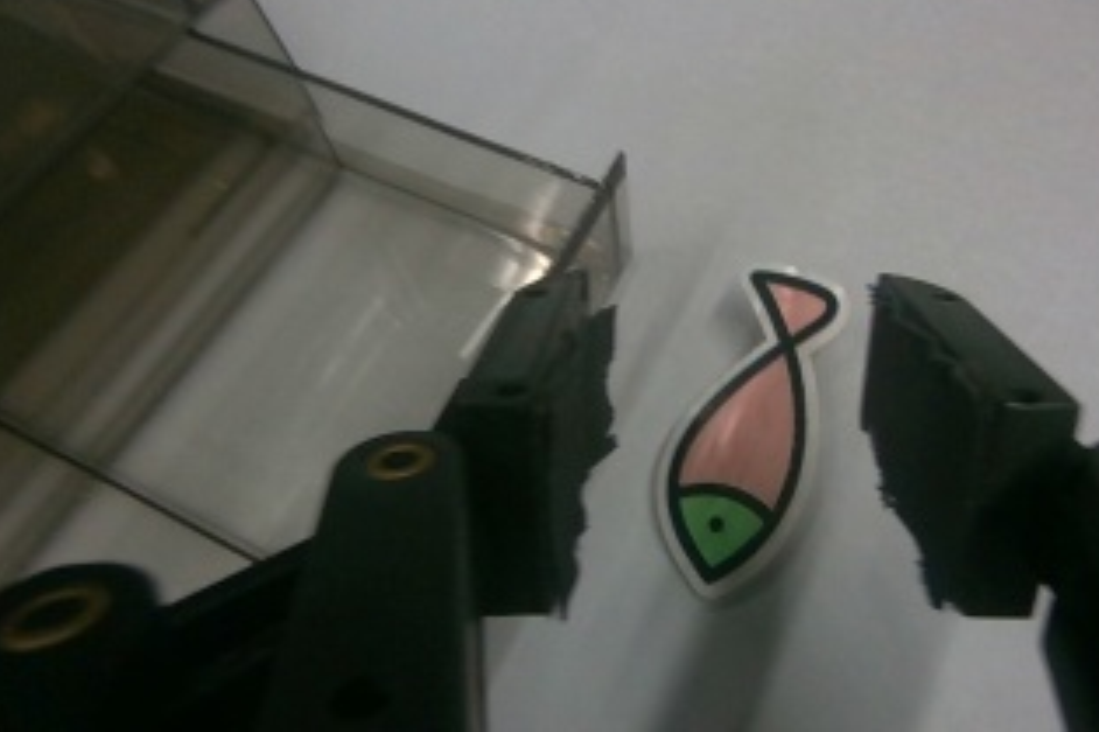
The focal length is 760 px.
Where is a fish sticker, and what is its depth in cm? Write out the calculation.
Pixel: (736, 471)
Endpoints: (687, 581), (823, 285)
Apparent span = sqrt((823 - 687)**2 + (581 - 285)**2) = 326 px
Actual span ~ 5.5 cm
Distance = focal length * actual span / apparent span = 760 * 5.5 / 326 = 12.8 cm
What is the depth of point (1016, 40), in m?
0.178
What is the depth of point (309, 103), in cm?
16.2
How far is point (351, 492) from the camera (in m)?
0.065
